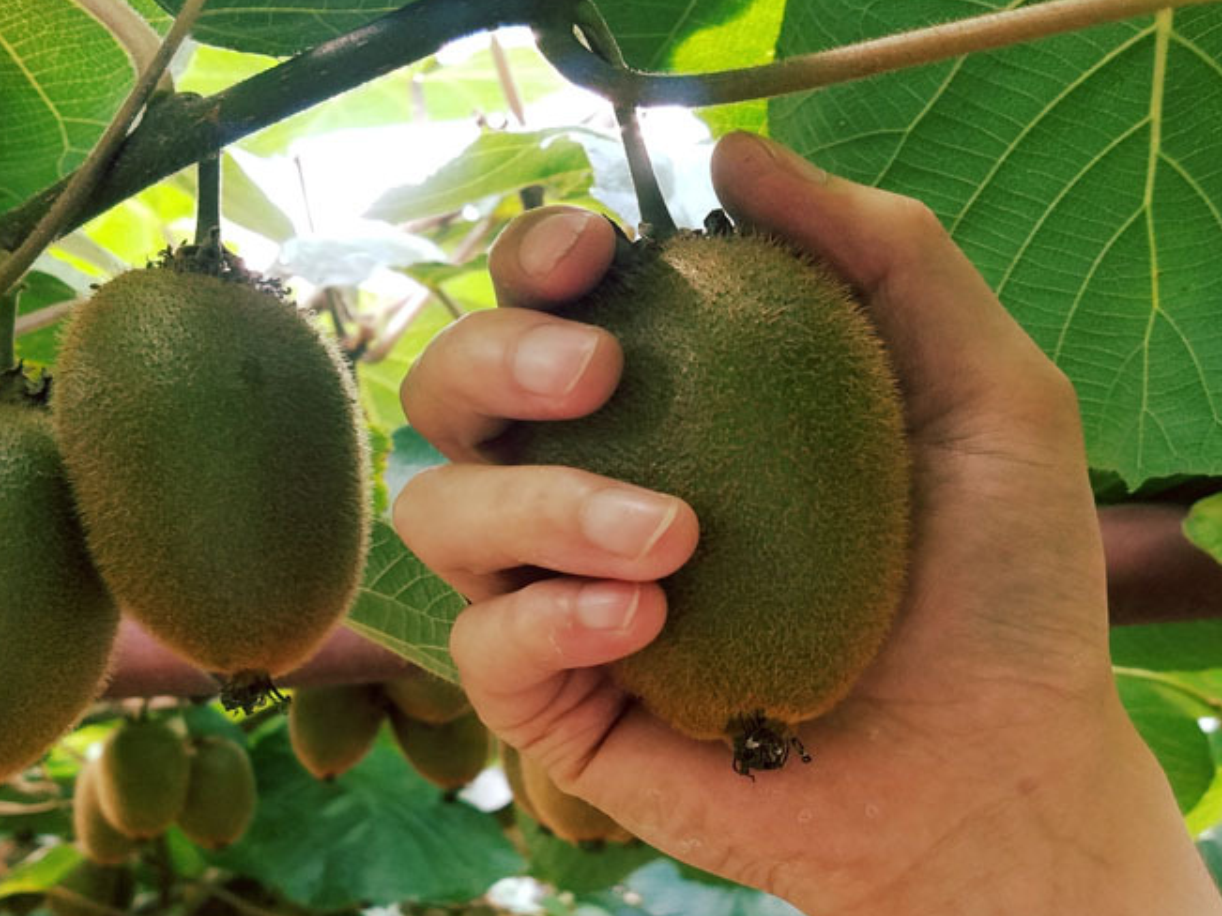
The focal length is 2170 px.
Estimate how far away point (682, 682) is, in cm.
31.6
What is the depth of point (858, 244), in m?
0.354
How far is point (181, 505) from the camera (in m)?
0.336
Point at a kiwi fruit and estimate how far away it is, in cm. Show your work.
Pixel: (749, 477)
Edges: (712, 218), (787, 759)
Apparent span = √((787 - 712)² + (759 - 218)²) = 546 px
Actual span ≈ 7.9 cm
Depth = focal length × actual span / apparent span = 2170 × 7.9 / 546 = 31.4 cm
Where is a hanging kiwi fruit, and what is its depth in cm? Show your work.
Pixel: (214, 458)
Edges: (199, 169), (271, 691)
Apparent span = √((271 - 199)² + (691 - 169)²) = 527 px
Actual span ≈ 8.3 cm
Depth = focal length × actual span / apparent span = 2170 × 8.3 / 527 = 34.2 cm
